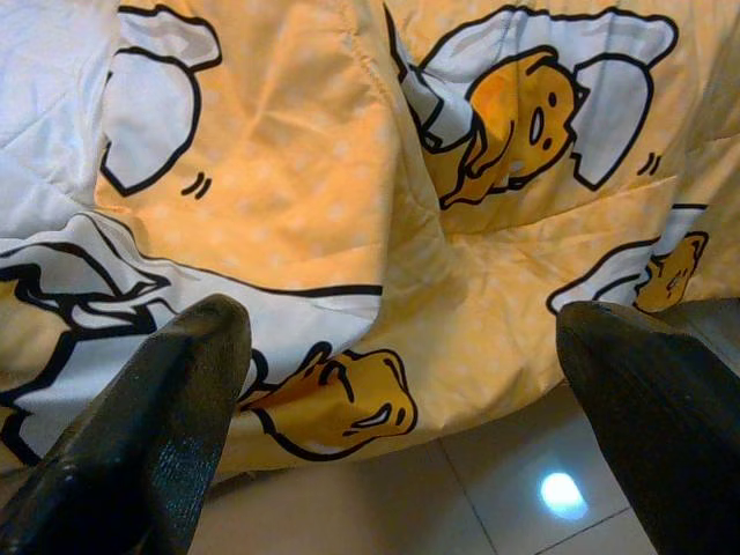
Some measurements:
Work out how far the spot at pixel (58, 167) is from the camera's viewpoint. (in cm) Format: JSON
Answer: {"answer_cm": 33.2}
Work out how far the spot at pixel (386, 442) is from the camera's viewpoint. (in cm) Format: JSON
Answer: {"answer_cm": 35.7}
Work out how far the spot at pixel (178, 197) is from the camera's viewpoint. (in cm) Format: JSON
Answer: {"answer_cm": 33.7}
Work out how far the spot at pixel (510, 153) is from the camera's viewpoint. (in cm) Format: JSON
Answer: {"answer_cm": 40.4}
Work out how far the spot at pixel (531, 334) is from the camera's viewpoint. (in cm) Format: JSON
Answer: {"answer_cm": 43.1}
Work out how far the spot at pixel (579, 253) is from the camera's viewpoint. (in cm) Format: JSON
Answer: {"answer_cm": 45.7}
